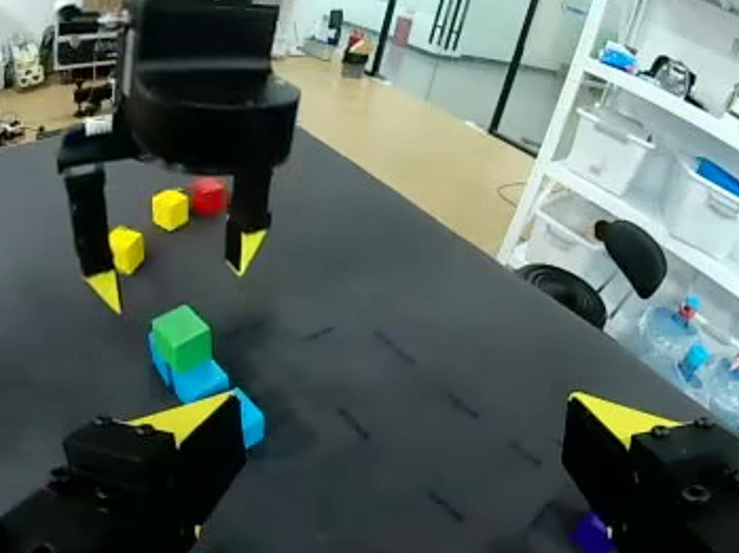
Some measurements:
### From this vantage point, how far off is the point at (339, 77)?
The camera is 152.1 inches from the point at (339, 77).

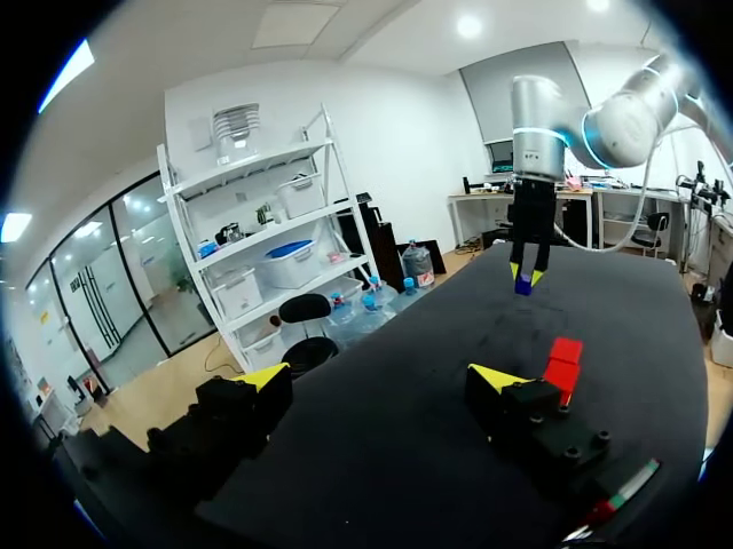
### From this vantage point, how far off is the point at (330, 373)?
The camera is 16.1 inches from the point at (330, 373).

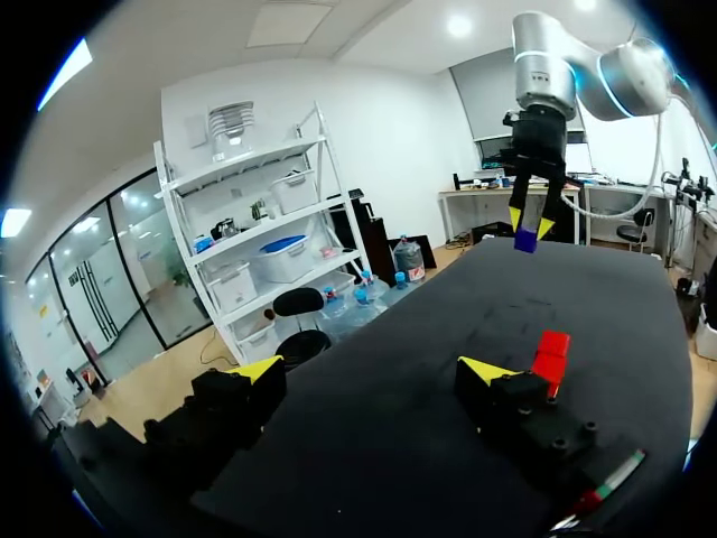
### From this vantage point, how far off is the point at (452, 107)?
The camera is 95.3 inches from the point at (452, 107).

